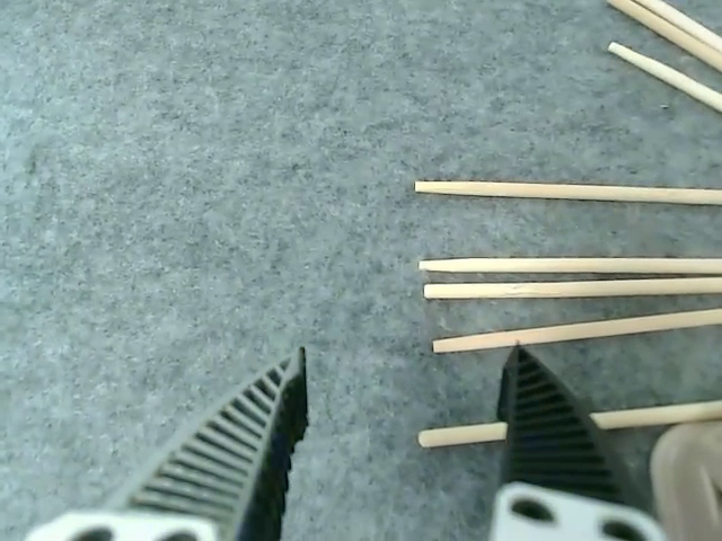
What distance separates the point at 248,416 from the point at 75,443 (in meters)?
0.10

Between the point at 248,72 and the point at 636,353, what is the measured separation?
0.17 m

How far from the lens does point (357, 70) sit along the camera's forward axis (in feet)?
0.67

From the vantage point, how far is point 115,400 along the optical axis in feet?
0.54

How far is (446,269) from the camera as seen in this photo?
17.6cm

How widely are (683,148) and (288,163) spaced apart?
0.14 metres

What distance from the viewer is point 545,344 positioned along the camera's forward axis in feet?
0.56

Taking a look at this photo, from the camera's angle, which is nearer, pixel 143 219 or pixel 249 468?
pixel 249 468

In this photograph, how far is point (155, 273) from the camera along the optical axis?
0.591 feet

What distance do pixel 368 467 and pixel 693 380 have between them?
109 mm

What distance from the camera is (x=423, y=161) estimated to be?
0.622 feet

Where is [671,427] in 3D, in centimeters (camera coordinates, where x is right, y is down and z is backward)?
(10.1, 5.1, -16.1)

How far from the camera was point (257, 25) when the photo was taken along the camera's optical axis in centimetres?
21.1

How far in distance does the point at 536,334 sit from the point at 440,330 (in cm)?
3.1

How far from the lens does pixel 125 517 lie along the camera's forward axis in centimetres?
7.3

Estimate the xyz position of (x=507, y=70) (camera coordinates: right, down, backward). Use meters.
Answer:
(0.061, -0.076, -0.201)

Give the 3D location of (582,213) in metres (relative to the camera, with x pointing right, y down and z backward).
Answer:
(0.082, -0.018, -0.182)

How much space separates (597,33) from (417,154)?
9.1 cm

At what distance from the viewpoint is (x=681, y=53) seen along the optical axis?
201mm
